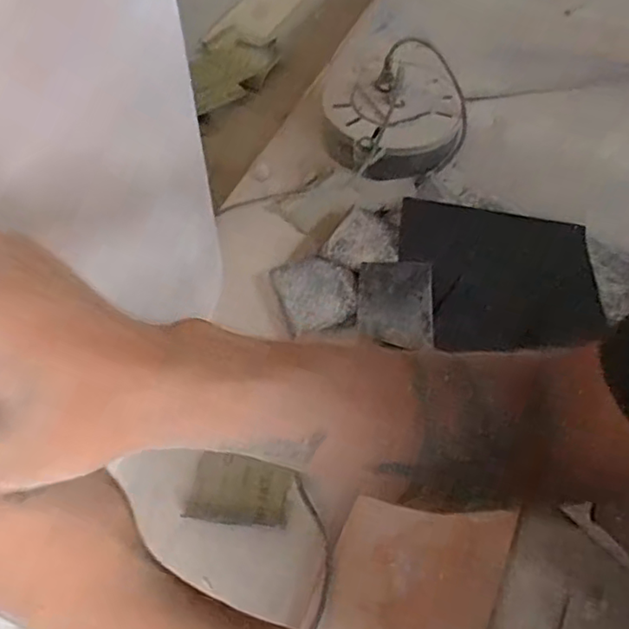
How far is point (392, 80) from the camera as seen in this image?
36.77 inches

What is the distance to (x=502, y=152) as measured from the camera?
101.8 cm

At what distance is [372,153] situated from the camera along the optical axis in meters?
0.903

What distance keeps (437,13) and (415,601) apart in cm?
107.8

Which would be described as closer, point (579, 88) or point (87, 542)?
point (87, 542)

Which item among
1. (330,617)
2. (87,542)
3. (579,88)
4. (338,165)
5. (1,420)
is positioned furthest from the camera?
(579,88)

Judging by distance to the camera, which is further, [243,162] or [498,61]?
[243,162]

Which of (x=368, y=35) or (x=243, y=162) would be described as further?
(x=243, y=162)

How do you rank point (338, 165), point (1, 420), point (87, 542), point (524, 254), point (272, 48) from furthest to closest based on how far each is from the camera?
point (272, 48) → point (338, 165) → point (524, 254) → point (87, 542) → point (1, 420)

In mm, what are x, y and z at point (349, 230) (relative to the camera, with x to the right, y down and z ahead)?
(50, -120, 851)

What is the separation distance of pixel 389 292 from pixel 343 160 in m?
0.250

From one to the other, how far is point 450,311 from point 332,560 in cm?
35.8

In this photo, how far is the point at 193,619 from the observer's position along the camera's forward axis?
10.05 inches

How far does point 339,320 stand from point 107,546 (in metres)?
0.549

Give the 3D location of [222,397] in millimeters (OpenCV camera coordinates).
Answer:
(-40, 35, 257)

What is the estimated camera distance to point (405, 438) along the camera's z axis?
30.7 centimetres

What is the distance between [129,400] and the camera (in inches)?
9.13

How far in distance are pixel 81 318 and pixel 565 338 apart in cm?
71.0

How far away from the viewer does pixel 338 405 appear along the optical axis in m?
0.290

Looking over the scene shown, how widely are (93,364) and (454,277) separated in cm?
66.8

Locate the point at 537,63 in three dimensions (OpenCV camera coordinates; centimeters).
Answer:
(42.1, -47.3, 113.1)

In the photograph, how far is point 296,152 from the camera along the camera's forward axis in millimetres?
925

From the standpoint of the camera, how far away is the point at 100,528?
24.6cm
